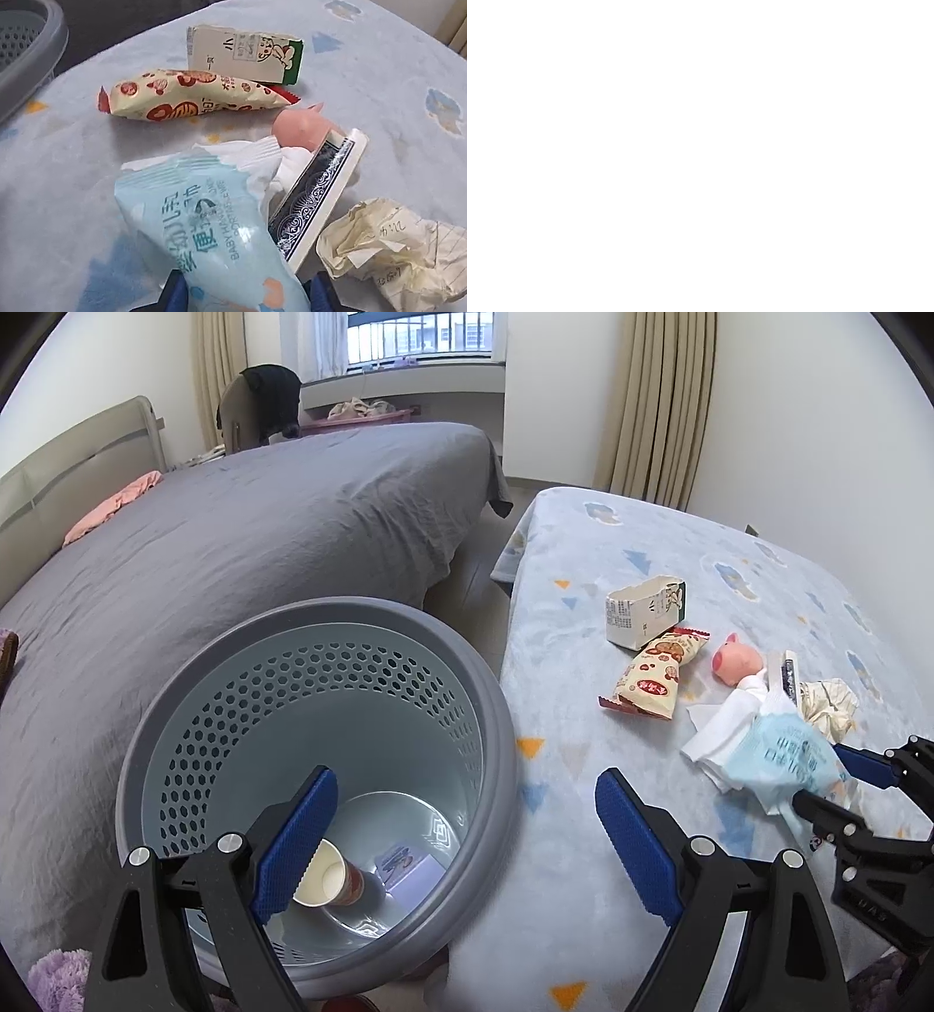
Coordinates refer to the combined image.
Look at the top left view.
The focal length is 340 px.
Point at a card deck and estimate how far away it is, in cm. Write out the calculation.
Pixel: (318, 197)
Endpoints: (296, 183), (334, 206)
Size in the image = sqrt((334 - 296)**2 + (206 - 183)**2) = 44 px
True size ~ 2.1 cm
Distance from the camera = focal length * true size / size in the image = 340 * 2.1 / 44 = 16.2 cm
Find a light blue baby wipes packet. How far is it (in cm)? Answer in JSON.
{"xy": [213, 257], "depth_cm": 11.3}
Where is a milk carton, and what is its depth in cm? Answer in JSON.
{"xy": [241, 53], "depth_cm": 22.2}
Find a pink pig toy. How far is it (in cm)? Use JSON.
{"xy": [301, 128], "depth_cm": 19.2}
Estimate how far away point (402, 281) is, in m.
0.151
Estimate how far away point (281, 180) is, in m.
0.167
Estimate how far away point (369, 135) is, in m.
0.248
